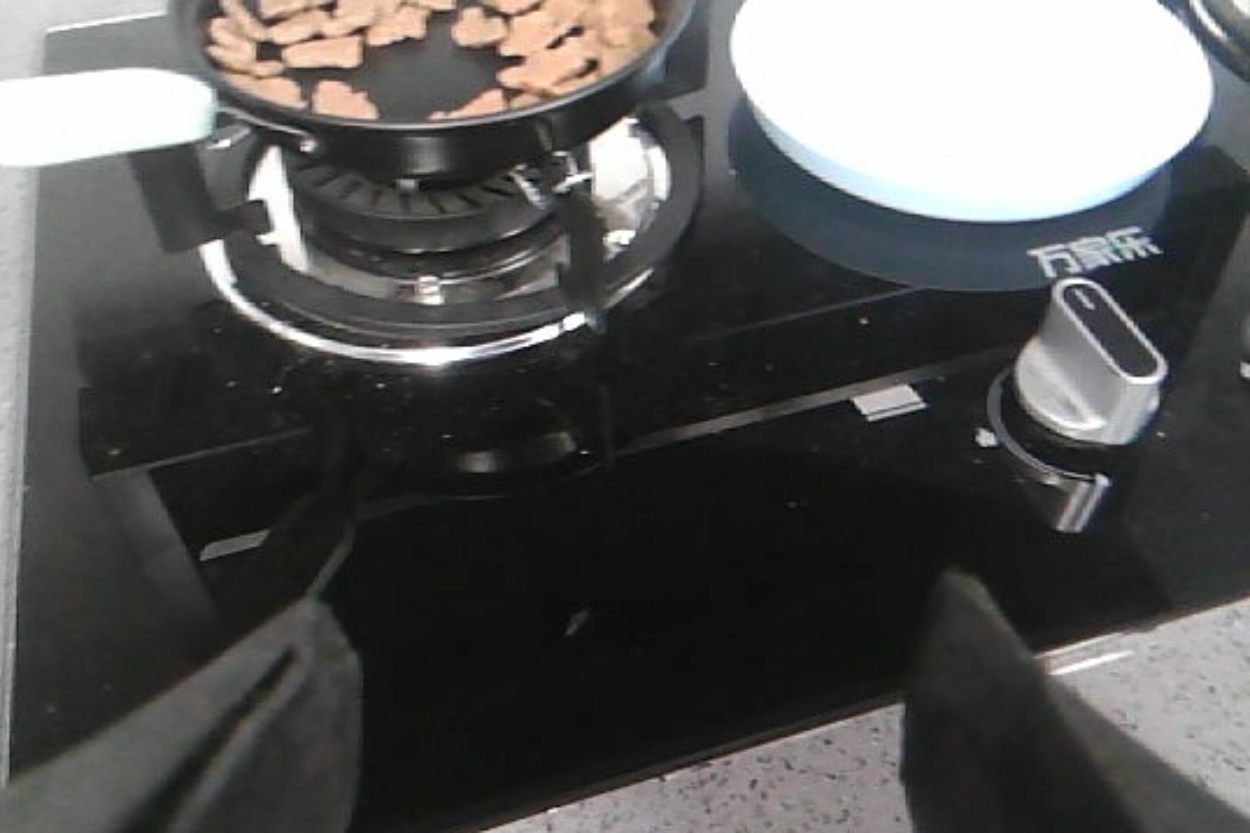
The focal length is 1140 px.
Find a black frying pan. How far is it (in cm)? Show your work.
Pixel: (413, 80)
Edge pixels: (185, 53), (664, 53)
Size in the image = 664 − 185 = 479 px
Actual size ≈ 14.3 cm
Depth = focal length × actual size ÷ size in the image = 1140 × 14.3 ÷ 479 = 34.0 cm
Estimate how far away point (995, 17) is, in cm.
49.5
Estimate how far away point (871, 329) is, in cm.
38.6
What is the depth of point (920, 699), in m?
0.110
